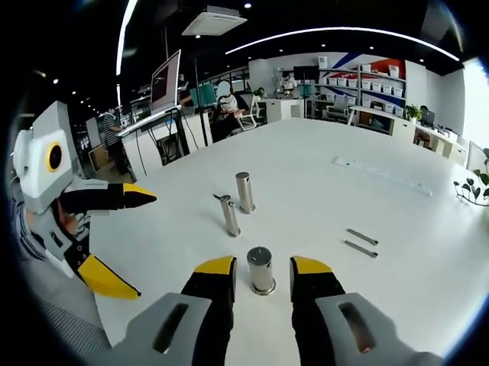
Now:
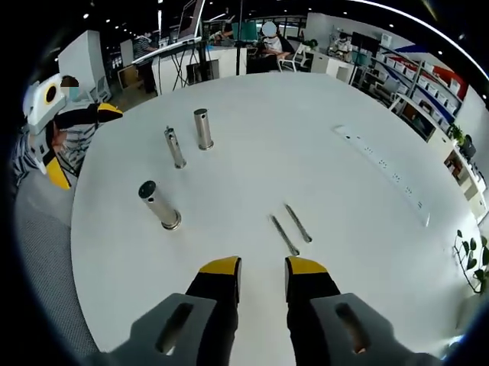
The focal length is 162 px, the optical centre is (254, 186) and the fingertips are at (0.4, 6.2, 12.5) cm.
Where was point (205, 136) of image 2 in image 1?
[247, 199]
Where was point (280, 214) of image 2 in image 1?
[348, 236]
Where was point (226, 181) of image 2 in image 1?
[290, 232]
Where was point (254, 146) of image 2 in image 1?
[289, 196]
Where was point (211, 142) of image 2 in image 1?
[253, 205]
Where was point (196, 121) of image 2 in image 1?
[239, 185]
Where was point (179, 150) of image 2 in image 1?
[234, 217]
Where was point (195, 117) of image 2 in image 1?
[238, 181]
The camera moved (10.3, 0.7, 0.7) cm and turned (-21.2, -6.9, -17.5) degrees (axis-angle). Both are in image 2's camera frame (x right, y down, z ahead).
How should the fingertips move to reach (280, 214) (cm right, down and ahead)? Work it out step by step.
In image 1: (348, 236)
Lens distortion: too large to triangulate
Estimated depth ~ 18.5 cm
Right of the camera = (x - centre x) * depth / focal length = (280 - 254) * 18.5 / 162 = 3.0 cm
Down from the camera = (y - centre y) * depth / focal length = (214 - 186) * 18.5 / 162 = 3.2 cm
From the fingertips = (right, down, depth) - fingertips = (3.0, 3.2, 18.5) - (0.4, 6.2, 12.5) = (2.6, -3.0, 6.0) cm
Would the fingertips close on that exact spot? no
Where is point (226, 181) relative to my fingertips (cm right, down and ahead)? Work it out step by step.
In image 1: (290, 232)
Lens distortion: small
Without the rotation = (290, 232) rotated by (21.2, 6.9, 17.5) degrees = (302, 184)
Disparity in x = 302 - 226 = 76 px
Pixels from centre = 302 - 254 = 48 px
Depth = (focal length * move right - pixels from centre * move ahead) / disparity = (162 * 10.3 - 48 * 0.7) / 76 = (1668.6 - 33.6) / 76 = 1635 / 76 = 21.5 cm
Right of the camera = (x - centre x) * depth / focal length = (226 - 254) * 21.5 / 162 = -3.7 cm
Down from the camera = (y - centre y) * depth / focal length = (181 - 186) * 21.5 / 162 = -0.7 cm
From the fingertips = (right, down, depth) - fingertips = (-3.7, -0.7, 21.5) - (0.4, 6.2, 12.5) = (-4.1, -6.9, 9.0) cm
Would the fingertips close on that exact spot? no
